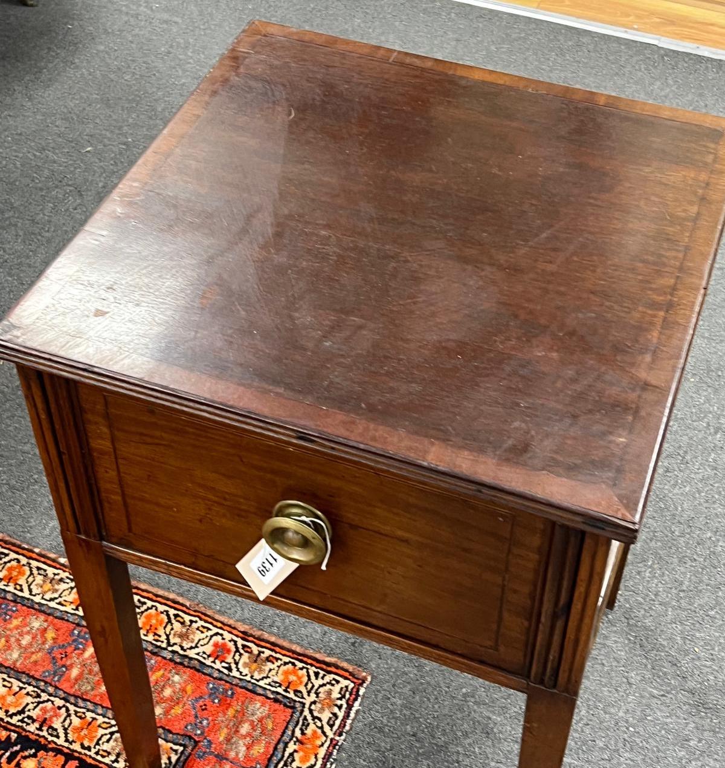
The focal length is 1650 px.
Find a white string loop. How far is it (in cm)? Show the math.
Location: (326, 535)
Edge pixels: (304, 514), (327, 568)
Apparent size = √((327 − 304)² + (568 − 514)²) = 59 px
True size ≈ 4.2 cm
Distance = focal length × true size ÷ apparent size = 1650 × 4.2 ÷ 59 = 117.5 cm
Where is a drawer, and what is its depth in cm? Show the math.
Location: (367, 512)
Edge pixels: (90, 447), (535, 605)
Apparent size = √((535 − 90)² + (605 − 447)²) = 472 px
True size ≈ 34.2 cm
Distance = focal length × true size ÷ apparent size = 1650 × 34.2 ÷ 472 = 119.6 cm
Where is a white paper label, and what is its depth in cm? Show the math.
Location: (264, 569)
Edge pixels: (244, 556), (283, 580)
Apparent size = √((283 − 244)² + (580 − 556)²) = 46 px
True size ≈ 3.4 cm
Distance = focal length × true size ÷ apparent size = 1650 × 3.4 ÷ 46 = 122.0 cm
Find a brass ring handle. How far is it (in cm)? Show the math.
Location: (296, 533)
Edge pixels: (272, 513), (324, 556)
Apparent size = √((324 − 272)² + (556 − 513)²) = 67 px
True size ≈ 4.8 cm
Distance = focal length × true size ÷ apparent size = 1650 × 4.8 ÷ 67 = 118.2 cm
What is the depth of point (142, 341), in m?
1.171
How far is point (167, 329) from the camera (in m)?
1.180
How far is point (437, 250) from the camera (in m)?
1.251
